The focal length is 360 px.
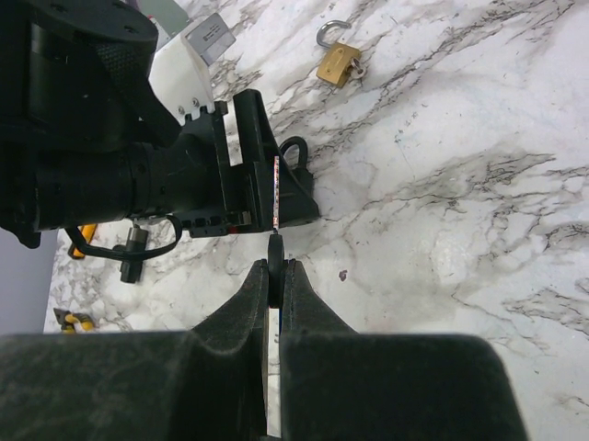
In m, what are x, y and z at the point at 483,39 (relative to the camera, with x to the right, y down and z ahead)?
(0.141, -0.139, 0.270)

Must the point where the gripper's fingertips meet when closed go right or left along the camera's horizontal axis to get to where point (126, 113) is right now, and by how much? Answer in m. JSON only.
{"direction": "left", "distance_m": 0.077}

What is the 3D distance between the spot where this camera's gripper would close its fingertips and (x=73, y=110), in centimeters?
11.8

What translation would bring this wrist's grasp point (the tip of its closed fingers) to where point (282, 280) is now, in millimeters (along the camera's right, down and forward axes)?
(1, 0, -28)

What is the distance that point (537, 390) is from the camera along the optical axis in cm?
21.3

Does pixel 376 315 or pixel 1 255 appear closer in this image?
pixel 376 315

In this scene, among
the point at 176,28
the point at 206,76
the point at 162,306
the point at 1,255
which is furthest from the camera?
the point at 1,255

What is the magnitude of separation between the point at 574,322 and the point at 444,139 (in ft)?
0.49

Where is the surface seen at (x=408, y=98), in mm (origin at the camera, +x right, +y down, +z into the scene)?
(92, -104, 300)

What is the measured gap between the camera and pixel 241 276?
0.38m

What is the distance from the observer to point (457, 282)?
0.823 feet

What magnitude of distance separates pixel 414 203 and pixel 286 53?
0.771ft

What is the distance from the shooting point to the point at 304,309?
0.09 meters

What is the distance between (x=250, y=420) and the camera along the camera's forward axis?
66 mm

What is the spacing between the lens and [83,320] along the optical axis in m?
0.56

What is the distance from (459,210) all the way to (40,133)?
0.26m

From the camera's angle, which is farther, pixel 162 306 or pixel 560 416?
pixel 162 306

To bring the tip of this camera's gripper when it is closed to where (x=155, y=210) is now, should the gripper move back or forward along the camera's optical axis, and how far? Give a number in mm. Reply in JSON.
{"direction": "forward", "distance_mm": 82}

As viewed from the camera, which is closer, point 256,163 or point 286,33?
point 256,163

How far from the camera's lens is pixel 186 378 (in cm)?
3.8

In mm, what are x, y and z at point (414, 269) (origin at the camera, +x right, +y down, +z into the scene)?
(88, 35, 271)

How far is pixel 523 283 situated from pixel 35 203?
28.3 cm

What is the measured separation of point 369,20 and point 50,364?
38.0 centimetres

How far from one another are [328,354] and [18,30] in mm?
175

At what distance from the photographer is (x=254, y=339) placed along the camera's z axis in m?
0.07

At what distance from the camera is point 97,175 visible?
0.637 feet

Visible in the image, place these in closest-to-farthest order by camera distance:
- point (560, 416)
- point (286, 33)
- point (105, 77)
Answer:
point (105, 77) → point (560, 416) → point (286, 33)
